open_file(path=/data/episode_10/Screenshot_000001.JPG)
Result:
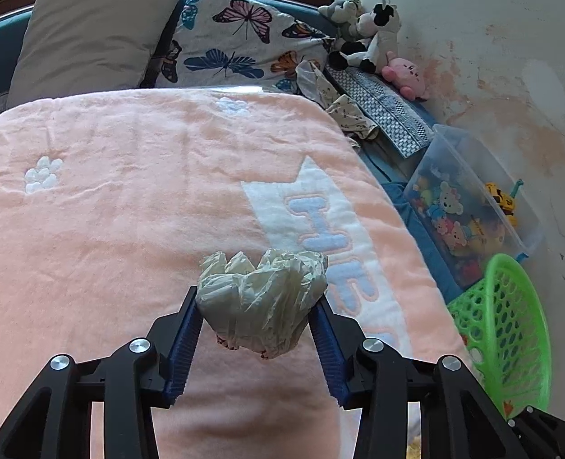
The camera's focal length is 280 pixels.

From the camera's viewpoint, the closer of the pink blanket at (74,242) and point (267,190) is the pink blanket at (74,242).
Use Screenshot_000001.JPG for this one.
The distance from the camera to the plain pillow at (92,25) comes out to 502 millimetres.
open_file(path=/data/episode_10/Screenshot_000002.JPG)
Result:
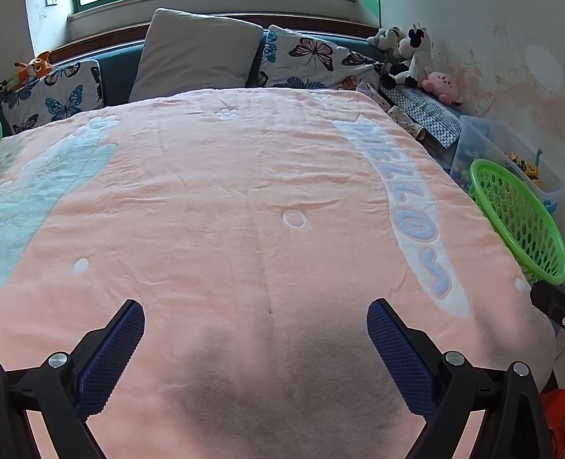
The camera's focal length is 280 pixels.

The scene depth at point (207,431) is 143 millimetres.
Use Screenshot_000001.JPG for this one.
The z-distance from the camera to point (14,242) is 129 millimetres.
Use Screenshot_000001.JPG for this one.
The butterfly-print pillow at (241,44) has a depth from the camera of 762 millimetres.
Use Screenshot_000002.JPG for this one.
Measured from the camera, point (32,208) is 264 millimetres away.
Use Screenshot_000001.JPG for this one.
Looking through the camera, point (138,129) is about 229 millimetres away.
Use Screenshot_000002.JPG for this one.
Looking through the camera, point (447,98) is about 1003 millimetres away.
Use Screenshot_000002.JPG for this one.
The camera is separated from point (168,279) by 222 millimetres.
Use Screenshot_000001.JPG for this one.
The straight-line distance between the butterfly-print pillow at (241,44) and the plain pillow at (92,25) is 492 millimetres.
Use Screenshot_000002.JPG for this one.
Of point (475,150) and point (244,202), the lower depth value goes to point (244,202).
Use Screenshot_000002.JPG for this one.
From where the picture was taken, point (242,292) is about 222 millimetres away.
